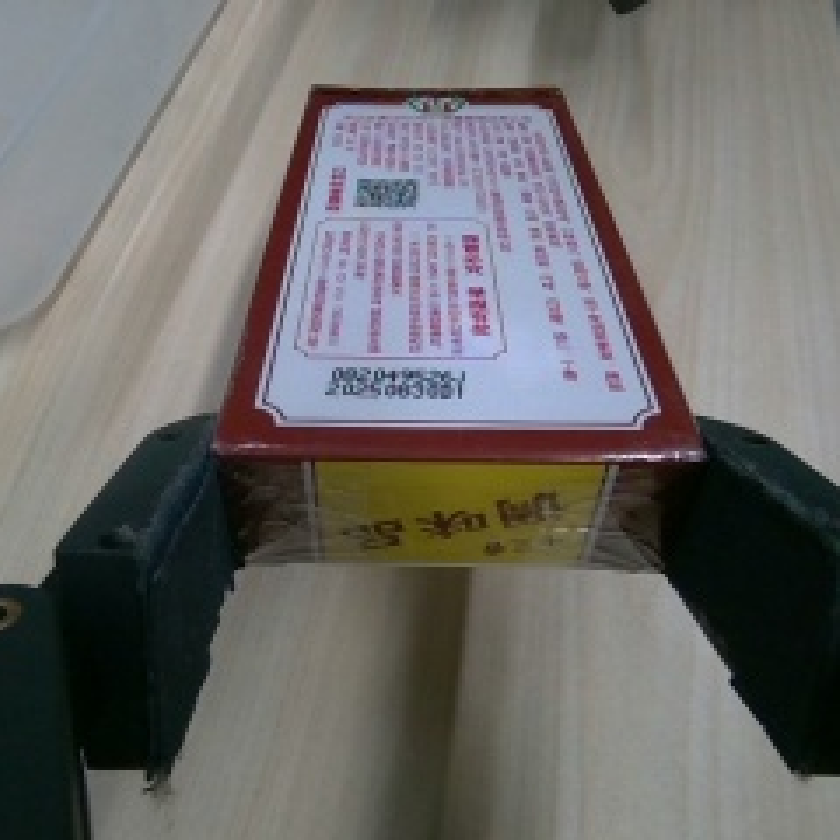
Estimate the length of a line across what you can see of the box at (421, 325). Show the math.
Physical size ≈ 5.3 cm
Edges: (247, 323), (653, 328)
Apparent size = √((653 - 247)² + (328 - 323)²) = 406 px
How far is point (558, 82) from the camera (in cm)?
24.9
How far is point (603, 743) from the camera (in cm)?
14.6
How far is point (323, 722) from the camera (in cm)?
14.7
